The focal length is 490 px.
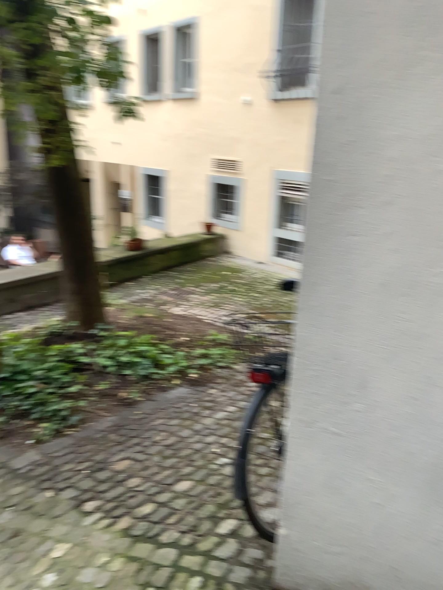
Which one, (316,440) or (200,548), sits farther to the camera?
(200,548)

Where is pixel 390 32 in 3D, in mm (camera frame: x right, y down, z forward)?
(408, -618, 1186)

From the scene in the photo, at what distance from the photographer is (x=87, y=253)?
4.47 m

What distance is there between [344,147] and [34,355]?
3150 mm

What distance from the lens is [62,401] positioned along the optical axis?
3357 millimetres

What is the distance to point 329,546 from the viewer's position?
163cm

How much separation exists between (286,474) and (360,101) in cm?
123

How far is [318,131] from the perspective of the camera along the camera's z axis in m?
1.35

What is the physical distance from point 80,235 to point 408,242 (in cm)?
361

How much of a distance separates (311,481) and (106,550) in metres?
0.97

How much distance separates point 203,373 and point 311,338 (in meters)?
2.55

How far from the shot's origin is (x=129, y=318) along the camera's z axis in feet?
15.9

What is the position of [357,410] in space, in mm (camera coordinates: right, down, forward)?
(406, 361, 1459)

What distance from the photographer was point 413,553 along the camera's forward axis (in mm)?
1475

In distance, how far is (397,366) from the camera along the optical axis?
1.37 metres

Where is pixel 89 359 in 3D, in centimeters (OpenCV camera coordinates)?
(-103, 56, 390)

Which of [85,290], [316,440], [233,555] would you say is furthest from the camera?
[85,290]

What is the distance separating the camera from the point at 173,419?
319cm

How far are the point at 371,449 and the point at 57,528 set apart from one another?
1.47 m

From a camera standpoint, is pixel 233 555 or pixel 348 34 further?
pixel 233 555

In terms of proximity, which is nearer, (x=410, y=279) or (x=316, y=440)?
(x=410, y=279)

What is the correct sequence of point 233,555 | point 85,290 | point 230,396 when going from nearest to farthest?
point 233,555, point 230,396, point 85,290

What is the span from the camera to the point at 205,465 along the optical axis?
2.62 m
